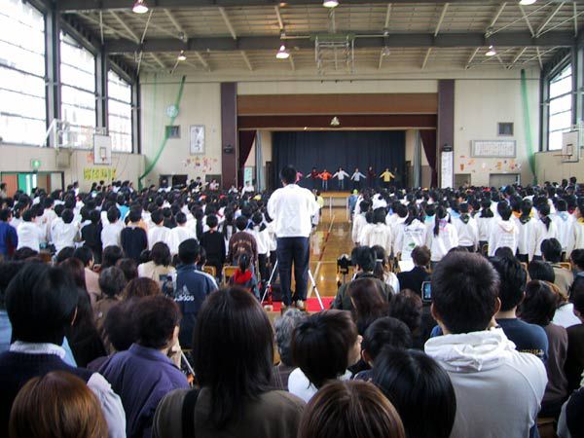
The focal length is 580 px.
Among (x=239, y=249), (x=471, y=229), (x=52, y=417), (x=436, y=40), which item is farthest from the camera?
(x=436, y=40)

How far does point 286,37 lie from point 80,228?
11.8 m

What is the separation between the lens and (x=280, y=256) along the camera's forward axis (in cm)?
568

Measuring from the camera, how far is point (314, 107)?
2184 centimetres

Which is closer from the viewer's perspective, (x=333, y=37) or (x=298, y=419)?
(x=298, y=419)

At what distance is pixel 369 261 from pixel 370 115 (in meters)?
17.8

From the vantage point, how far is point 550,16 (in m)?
16.3

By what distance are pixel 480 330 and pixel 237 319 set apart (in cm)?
80

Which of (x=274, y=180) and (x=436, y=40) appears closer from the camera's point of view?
(x=436, y=40)

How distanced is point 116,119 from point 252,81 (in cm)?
524

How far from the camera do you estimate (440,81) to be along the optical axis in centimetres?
2167

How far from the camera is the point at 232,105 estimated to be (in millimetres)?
22094

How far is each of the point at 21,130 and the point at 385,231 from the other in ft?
34.6

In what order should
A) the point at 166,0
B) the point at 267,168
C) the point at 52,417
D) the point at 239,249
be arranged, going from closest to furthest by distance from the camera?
the point at 52,417 < the point at 239,249 < the point at 166,0 < the point at 267,168

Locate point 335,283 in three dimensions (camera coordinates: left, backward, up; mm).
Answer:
(-678, -9094, -1013)

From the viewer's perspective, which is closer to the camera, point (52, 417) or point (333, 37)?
point (52, 417)

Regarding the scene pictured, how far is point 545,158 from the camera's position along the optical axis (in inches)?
813

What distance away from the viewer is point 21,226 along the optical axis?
7141mm

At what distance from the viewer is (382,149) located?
96.0ft

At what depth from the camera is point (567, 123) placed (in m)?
19.8

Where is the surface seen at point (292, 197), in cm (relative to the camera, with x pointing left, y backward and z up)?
(0, -551, 21)

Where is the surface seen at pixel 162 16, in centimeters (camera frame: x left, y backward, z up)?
(370, -1655, 578)

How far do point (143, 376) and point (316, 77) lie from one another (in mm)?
20562
